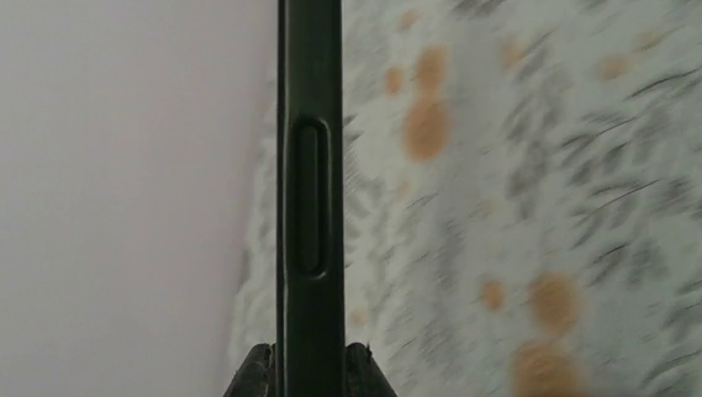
[request] From this vantage point, how far off is the spot at pixel [697, 31]?
[reply] Roughly 236 mm.
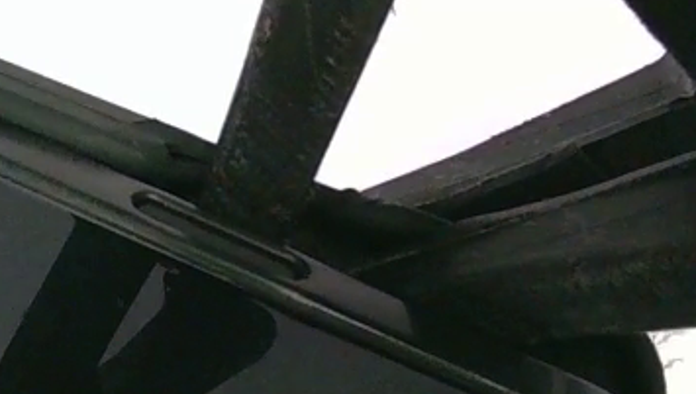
[request] From this vantage point, how far off is the spot at pixel [665, 306]?
[reply] Roughly 76 mm.
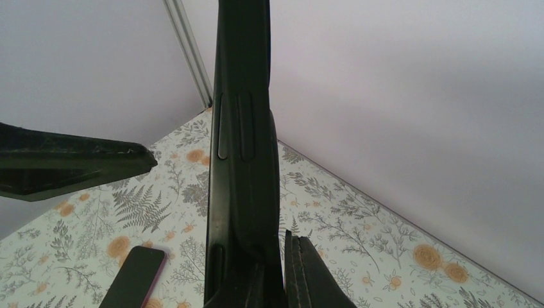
[request] From this vantage point, how far off is the spot at pixel [416, 88]?
[reply] Roughly 318 mm.
